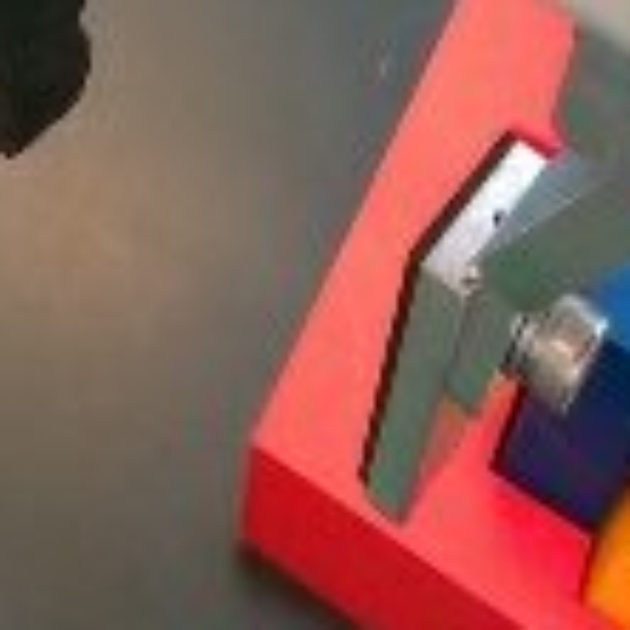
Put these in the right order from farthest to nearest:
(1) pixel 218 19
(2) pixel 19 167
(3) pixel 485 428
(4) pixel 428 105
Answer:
(1) pixel 218 19 > (2) pixel 19 167 > (4) pixel 428 105 > (3) pixel 485 428

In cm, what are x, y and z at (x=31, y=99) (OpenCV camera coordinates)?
(-5.0, -2.9, 15.4)

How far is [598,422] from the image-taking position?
0.242 metres

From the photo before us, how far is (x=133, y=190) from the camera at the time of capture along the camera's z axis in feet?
1.190

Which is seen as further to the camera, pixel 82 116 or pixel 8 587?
pixel 82 116

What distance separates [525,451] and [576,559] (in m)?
0.028

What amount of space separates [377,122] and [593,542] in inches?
7.15

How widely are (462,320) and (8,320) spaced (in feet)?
0.824

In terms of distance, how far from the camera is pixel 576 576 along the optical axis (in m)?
0.259

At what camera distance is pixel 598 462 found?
25.0 centimetres

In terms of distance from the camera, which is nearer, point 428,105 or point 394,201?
point 394,201

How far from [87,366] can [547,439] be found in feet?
0.532

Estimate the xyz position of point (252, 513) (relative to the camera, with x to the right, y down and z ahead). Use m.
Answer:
(-0.020, 0.048, 0.286)

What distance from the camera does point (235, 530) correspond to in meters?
0.304

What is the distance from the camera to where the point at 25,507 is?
0.964 ft

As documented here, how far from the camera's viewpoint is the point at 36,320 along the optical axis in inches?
12.90

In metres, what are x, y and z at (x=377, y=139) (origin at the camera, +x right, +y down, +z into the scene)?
(0.025, -0.055, 0.396)

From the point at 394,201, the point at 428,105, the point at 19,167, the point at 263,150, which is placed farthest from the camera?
the point at 263,150

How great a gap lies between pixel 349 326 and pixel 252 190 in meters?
0.104

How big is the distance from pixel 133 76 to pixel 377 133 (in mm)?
107

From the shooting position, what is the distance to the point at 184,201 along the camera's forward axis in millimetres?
365

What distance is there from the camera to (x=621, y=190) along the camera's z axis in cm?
10.0

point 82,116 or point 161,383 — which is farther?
point 82,116
